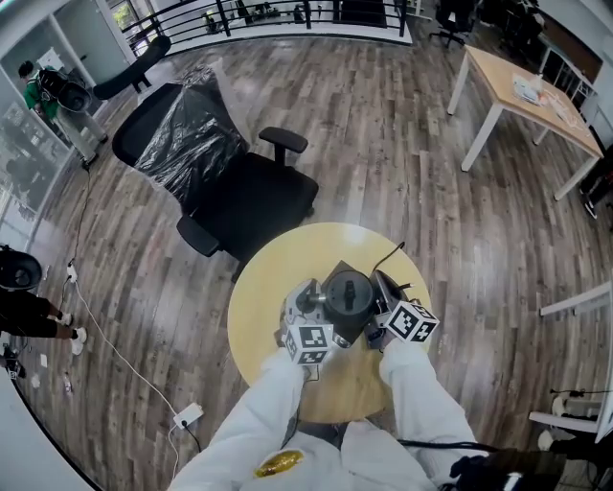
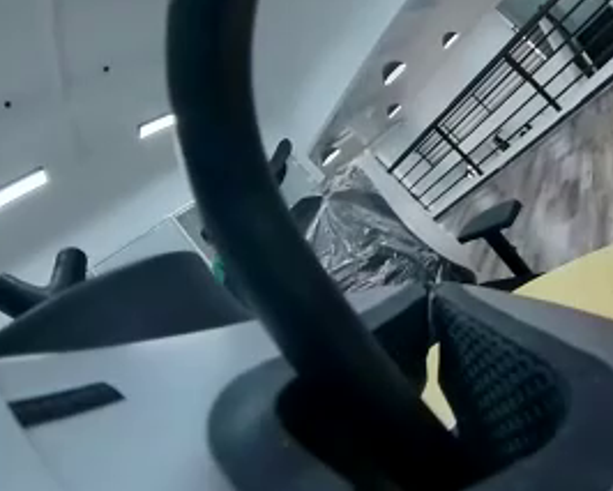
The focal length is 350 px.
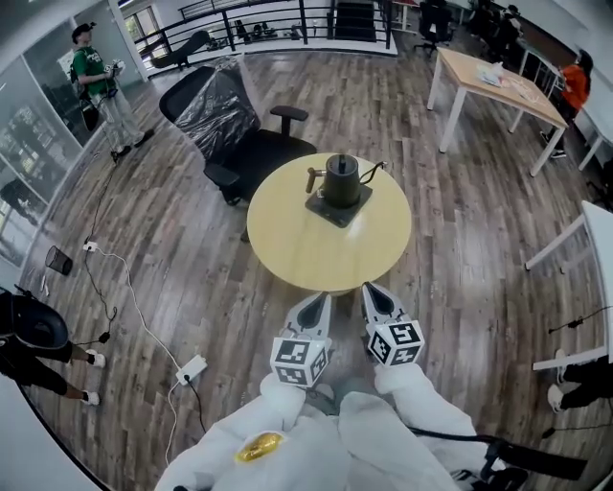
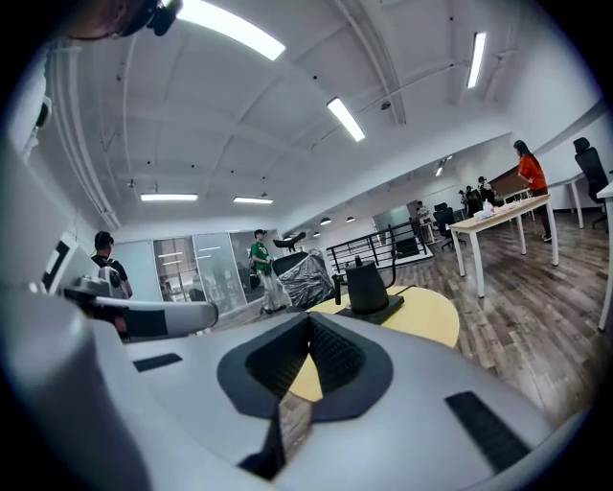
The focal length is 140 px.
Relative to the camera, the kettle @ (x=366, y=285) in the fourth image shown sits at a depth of 0.43 m.
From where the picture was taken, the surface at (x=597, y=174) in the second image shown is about 1.53 m away.
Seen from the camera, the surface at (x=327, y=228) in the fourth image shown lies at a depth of 6.40 m.
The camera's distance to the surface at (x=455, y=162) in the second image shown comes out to 4.20 m.
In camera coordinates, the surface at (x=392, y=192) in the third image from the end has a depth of 1.04 m.
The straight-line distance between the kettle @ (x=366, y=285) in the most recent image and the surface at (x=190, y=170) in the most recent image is 4.39 m.
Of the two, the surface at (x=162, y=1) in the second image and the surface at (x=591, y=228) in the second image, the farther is the surface at (x=162, y=1) in the second image.
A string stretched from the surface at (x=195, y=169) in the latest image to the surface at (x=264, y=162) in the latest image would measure 1.86 m.
